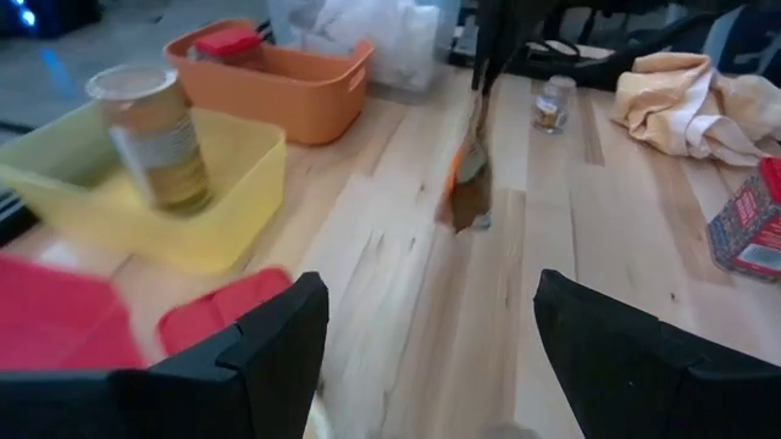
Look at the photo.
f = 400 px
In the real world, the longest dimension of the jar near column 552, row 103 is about 6.9 centimeters.
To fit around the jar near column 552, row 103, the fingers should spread 3.9 centimeters.
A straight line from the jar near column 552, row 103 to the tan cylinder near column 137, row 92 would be 42.8 centimeters long.
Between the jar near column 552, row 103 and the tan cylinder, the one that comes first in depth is the tan cylinder.
